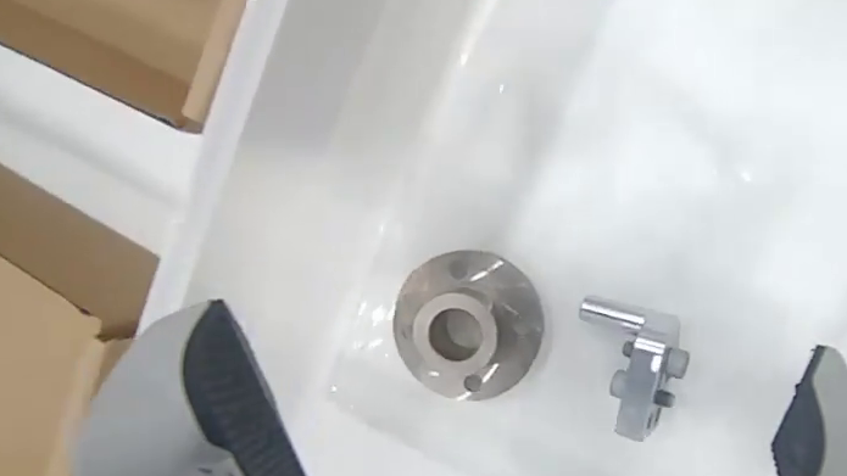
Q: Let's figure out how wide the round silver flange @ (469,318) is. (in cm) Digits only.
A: 5.4
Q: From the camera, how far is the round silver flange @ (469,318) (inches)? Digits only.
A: 8.0
